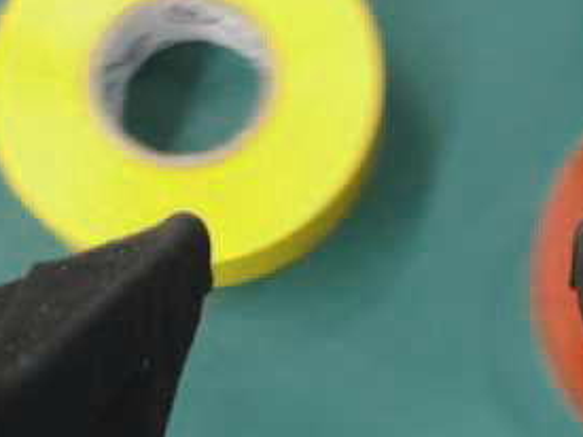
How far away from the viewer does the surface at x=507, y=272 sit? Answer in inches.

10.4 inches

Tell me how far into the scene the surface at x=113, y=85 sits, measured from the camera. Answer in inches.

10.8 inches

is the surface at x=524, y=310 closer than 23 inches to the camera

Yep

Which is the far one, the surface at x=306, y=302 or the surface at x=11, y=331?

The surface at x=306, y=302

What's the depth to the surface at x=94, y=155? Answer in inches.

10.1 inches

